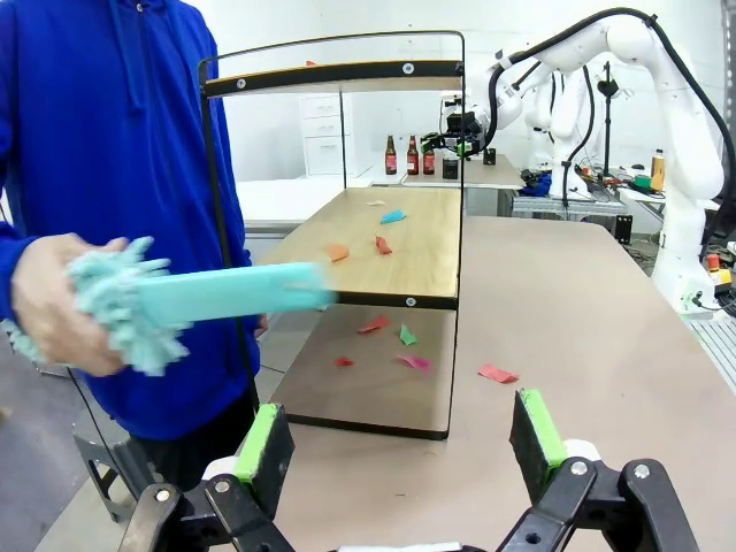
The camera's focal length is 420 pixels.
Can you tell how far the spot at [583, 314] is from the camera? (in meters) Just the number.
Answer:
0.60
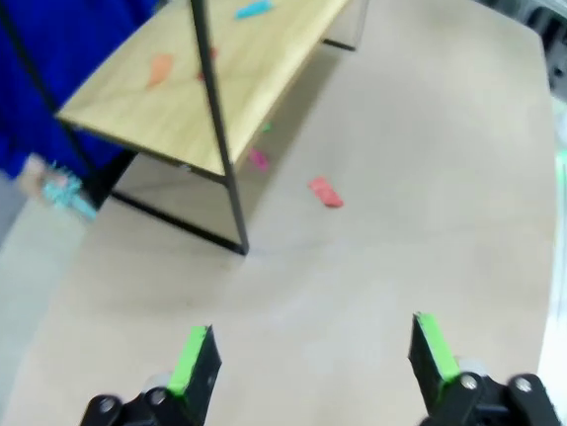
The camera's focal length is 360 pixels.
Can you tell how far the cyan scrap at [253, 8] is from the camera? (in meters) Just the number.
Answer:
0.36
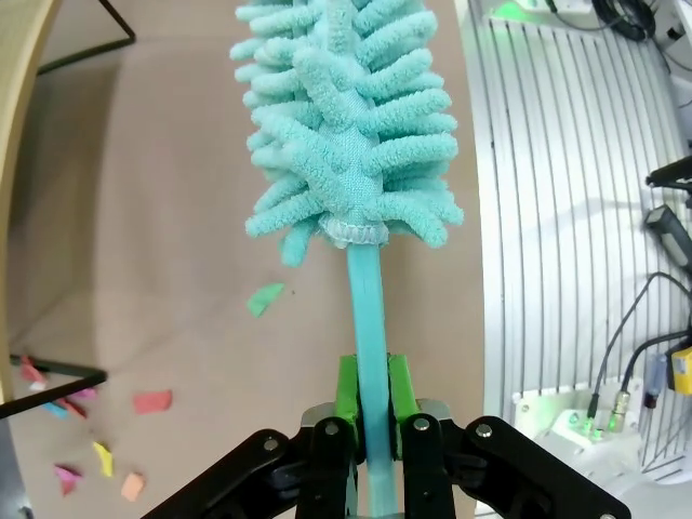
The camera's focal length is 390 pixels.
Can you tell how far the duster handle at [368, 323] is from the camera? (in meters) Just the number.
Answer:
0.11
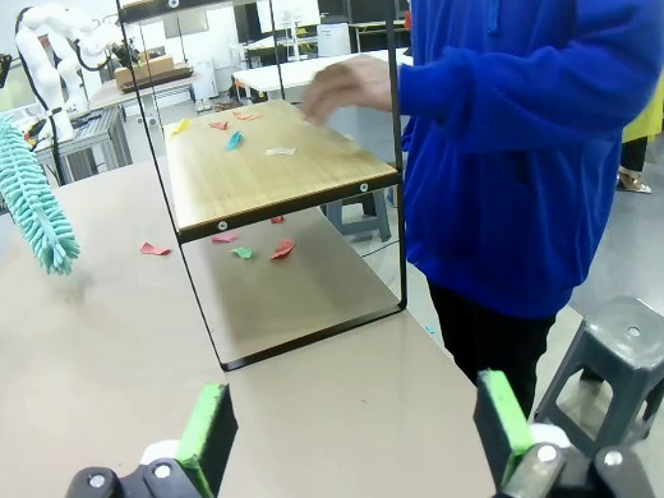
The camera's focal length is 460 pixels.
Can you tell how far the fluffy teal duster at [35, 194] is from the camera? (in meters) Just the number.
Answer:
0.55
